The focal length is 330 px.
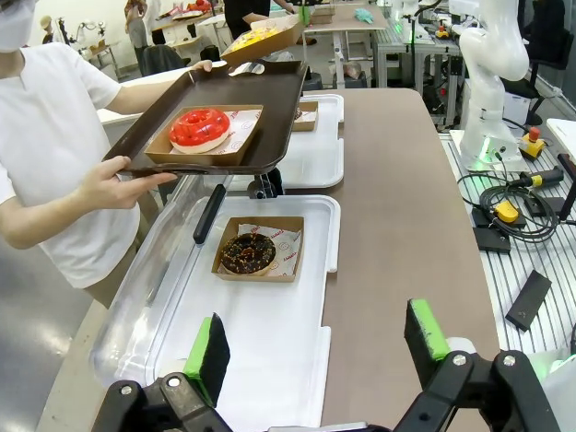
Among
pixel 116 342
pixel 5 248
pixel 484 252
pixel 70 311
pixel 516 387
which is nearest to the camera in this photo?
pixel 516 387

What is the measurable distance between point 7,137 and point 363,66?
3.449m

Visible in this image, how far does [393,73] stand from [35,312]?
11.393 feet

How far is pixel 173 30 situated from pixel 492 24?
3917 mm

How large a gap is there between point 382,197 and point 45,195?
675 mm

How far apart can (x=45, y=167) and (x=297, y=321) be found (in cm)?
54.8

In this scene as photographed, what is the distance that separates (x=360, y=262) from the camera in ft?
1.789

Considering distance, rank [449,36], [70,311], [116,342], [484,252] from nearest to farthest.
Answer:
[116,342], [484,252], [70,311], [449,36]

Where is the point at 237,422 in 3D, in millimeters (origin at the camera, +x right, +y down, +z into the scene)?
(-66, 269, 374)

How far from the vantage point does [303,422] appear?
35.5 cm

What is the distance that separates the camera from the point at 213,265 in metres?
0.544

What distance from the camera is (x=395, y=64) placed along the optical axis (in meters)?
2.884

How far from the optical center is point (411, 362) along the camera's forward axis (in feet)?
1.334

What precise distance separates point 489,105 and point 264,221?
72.2cm

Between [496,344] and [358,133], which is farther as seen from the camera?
[358,133]

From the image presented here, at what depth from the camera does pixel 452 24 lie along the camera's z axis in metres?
1.937

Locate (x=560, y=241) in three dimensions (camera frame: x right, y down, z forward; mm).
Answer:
(704, 65, 653)

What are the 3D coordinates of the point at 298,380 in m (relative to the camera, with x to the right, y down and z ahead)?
(0.014, 0.220, 0.408)

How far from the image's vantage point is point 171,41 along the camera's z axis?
3.605 metres

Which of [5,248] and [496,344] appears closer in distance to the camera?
[496,344]

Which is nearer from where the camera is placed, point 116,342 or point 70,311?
point 116,342

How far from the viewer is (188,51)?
11.520ft

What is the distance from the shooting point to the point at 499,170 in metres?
0.863
